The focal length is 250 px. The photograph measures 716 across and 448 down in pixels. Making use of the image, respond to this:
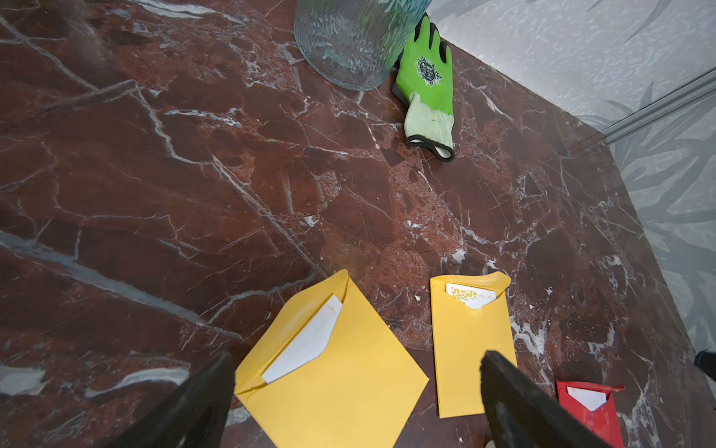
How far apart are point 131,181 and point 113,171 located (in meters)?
0.012

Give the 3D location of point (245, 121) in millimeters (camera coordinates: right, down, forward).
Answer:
(-100, -85, 226)

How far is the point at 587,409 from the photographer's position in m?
0.287

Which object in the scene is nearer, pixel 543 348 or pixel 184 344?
pixel 184 344

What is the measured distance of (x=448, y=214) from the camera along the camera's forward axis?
299mm

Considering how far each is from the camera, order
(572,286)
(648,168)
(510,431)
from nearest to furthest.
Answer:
1. (510,431)
2. (572,286)
3. (648,168)

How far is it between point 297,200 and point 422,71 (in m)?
0.260

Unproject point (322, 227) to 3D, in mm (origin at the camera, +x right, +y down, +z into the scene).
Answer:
(-30, 4, 225)

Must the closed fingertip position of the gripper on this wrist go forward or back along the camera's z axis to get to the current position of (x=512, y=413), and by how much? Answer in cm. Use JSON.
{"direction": "back", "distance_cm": 2.0}

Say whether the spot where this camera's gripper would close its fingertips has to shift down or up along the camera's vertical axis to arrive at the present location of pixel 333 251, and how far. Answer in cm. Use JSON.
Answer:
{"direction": "up", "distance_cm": 2.7}

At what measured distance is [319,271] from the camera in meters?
0.210

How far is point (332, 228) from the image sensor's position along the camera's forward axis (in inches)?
9.00

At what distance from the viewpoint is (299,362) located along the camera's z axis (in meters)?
0.178

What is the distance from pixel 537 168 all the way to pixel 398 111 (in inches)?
11.29

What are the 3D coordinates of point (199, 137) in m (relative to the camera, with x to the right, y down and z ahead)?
(-0.128, -0.065, 0.204)

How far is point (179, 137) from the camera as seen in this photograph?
198 mm

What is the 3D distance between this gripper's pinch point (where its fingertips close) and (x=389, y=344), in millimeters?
130

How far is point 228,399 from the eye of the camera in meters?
0.092

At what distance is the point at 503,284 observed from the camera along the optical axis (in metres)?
0.273

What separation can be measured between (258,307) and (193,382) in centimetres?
10.7

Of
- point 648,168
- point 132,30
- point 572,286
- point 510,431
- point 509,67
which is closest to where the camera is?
point 510,431

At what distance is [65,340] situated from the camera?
13.8cm

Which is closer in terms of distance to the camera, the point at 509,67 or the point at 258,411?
the point at 258,411

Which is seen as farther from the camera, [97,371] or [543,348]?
[543,348]

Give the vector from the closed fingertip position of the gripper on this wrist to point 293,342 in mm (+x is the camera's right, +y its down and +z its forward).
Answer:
(-45, 30, 85)

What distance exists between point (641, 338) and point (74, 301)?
680 millimetres

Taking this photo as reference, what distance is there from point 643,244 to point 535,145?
1.091 ft
